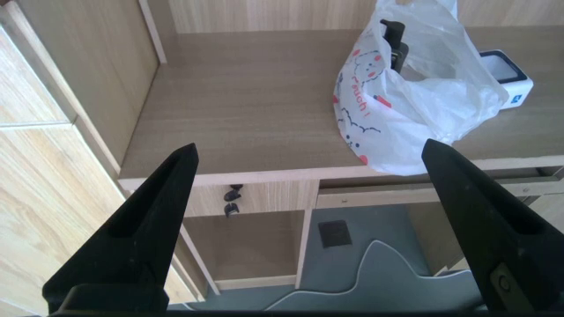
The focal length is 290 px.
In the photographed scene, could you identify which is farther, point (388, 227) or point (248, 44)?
point (388, 227)

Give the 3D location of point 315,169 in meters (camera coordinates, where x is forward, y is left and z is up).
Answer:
(0.461, -0.054, -0.002)

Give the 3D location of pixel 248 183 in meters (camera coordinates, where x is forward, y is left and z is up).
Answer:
(0.494, 0.058, -0.027)

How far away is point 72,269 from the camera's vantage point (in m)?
0.070

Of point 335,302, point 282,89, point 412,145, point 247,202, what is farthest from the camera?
point 335,302

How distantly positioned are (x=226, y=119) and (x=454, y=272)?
1035mm

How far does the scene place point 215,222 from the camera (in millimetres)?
967

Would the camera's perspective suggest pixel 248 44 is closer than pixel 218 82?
No

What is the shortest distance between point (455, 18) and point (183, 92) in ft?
1.758

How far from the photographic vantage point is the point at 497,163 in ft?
1.617

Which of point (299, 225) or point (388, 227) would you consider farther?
point (388, 227)

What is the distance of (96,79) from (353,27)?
0.616 meters

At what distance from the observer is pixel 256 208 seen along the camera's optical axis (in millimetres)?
562

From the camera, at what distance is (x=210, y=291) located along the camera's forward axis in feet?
3.329

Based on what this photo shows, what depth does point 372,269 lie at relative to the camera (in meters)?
1.075

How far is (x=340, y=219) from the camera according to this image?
1.190 meters

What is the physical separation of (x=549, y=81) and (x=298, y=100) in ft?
1.877

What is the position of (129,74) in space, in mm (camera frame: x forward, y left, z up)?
(493, 264, 163)

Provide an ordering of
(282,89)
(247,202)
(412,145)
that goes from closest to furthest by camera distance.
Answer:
(412,145) < (247,202) < (282,89)

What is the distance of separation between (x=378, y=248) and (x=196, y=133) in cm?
88.9

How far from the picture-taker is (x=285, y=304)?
1.005 meters

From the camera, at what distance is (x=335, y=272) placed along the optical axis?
106.6 cm

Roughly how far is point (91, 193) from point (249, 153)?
262 mm
